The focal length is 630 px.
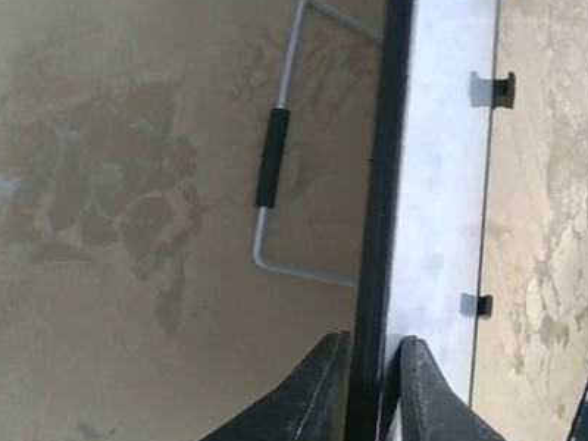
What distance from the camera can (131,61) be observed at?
0.990ft

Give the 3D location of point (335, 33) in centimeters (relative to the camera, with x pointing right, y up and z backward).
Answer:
(2.5, 10.8, -36.9)

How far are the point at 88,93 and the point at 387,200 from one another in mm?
205

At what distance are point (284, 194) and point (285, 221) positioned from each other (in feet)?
0.05

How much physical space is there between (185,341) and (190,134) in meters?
0.10

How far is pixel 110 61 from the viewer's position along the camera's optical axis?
0.974ft

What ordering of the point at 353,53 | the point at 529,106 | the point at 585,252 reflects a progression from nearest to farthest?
the point at 353,53 < the point at 529,106 < the point at 585,252

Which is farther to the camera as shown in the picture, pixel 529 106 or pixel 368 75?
pixel 529 106

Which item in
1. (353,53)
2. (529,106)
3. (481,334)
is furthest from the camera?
(529,106)

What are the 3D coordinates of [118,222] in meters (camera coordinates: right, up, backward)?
(-0.076, -0.001, -0.297)

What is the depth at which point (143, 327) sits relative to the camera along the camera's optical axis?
30.2 centimetres

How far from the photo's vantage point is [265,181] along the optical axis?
33.9 centimetres

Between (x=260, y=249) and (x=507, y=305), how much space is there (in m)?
0.22

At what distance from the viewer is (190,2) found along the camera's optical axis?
31.9 cm

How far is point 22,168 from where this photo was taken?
27.6 centimetres

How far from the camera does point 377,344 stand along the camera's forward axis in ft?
0.39

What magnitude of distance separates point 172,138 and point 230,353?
109 millimetres

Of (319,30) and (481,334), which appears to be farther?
(481,334)

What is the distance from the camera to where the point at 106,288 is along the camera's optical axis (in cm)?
29.3

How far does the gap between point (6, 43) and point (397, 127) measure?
206mm

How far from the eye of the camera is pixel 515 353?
468 mm

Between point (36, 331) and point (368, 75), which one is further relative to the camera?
point (368, 75)

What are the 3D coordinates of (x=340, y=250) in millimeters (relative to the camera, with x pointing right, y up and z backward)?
(28, -18, -368)
